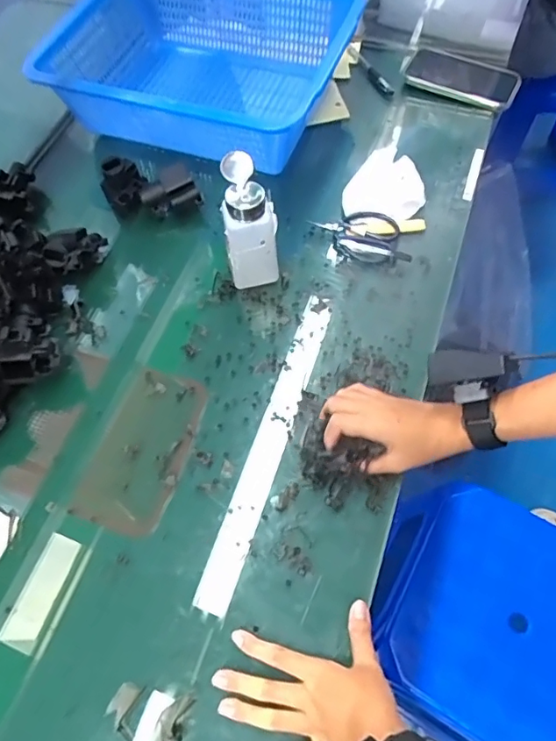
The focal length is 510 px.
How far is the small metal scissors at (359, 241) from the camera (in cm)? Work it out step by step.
Edge pixels: (310, 224), (408, 259)
Physical size across the view ≈ 13.1 cm
Apparent size = √((408 − 310)² + (259 − 224)²) = 104 px
Distance from the camera = focal length × physical size / apparent size = 510 × 13.1 / 104 = 64.2 cm
